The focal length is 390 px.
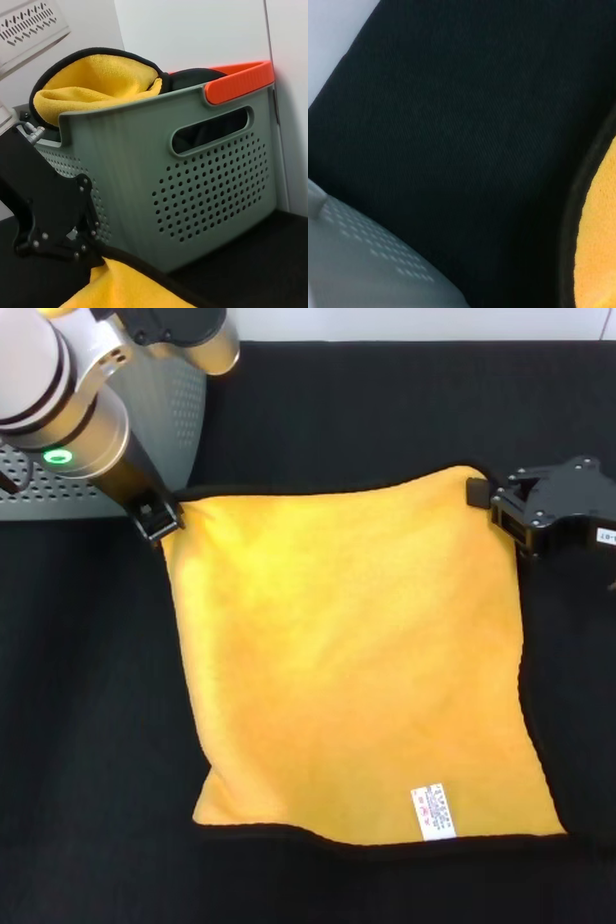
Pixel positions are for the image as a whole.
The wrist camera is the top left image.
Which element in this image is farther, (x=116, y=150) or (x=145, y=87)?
(x=145, y=87)

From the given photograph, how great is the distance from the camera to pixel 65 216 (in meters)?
0.327

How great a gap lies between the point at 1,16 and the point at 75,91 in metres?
0.202

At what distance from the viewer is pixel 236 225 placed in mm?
489

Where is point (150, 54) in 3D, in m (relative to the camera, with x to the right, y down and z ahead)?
(-0.007, -0.193, 0.759)

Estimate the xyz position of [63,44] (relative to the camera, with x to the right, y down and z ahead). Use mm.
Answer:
(-176, -215, 777)

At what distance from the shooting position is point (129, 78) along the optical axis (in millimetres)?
504

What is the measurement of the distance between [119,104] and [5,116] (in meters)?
0.107

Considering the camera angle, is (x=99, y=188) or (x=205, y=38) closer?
(x=99, y=188)

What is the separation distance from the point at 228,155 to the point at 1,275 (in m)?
0.351

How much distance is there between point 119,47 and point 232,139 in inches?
18.37

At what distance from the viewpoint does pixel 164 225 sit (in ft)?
1.408

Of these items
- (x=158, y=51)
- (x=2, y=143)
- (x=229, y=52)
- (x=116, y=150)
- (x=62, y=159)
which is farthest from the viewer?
(x=158, y=51)

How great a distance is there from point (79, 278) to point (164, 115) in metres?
0.245

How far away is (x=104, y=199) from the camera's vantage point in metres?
0.421

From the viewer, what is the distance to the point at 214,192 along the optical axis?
457 mm

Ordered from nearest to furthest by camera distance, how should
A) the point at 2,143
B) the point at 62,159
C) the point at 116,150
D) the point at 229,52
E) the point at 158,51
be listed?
1. the point at 2,143
2. the point at 116,150
3. the point at 62,159
4. the point at 229,52
5. the point at 158,51

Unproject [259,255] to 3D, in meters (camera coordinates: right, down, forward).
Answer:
(0.124, 0.120, 0.454)

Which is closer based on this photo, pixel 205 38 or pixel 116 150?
pixel 116 150

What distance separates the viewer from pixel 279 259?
43.9cm

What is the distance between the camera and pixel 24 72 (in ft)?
2.450

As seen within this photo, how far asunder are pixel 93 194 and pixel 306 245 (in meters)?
0.256

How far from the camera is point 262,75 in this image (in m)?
0.464
